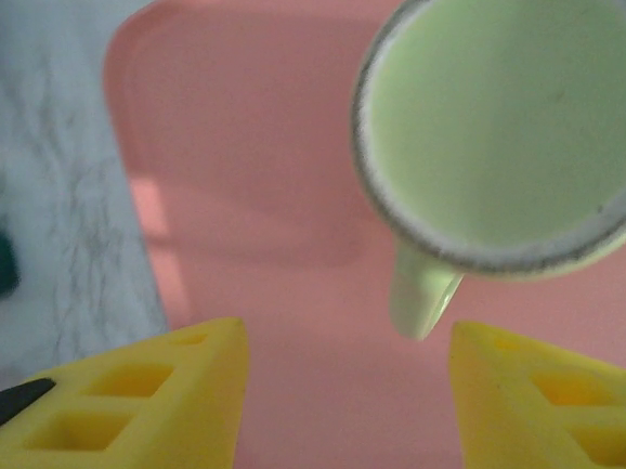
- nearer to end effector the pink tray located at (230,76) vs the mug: The mug
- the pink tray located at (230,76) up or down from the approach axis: Up
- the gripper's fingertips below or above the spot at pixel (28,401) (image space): Above
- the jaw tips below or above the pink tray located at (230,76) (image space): Below
